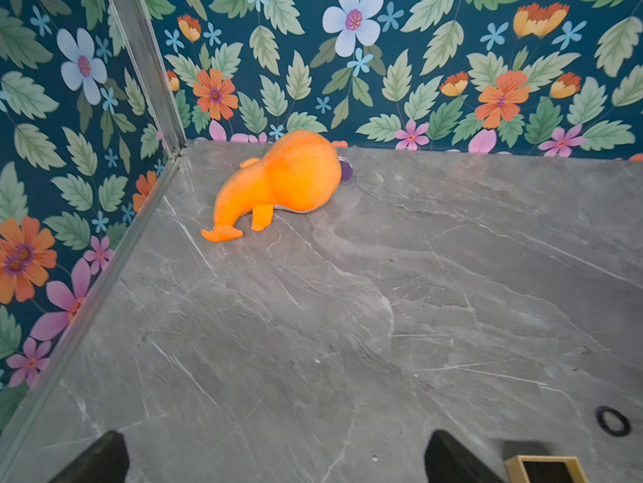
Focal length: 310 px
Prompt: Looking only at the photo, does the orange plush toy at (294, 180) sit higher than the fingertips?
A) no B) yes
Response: B) yes

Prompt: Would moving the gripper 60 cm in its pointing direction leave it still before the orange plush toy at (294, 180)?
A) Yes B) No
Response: B) No

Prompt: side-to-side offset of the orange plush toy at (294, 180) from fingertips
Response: right by 18 mm

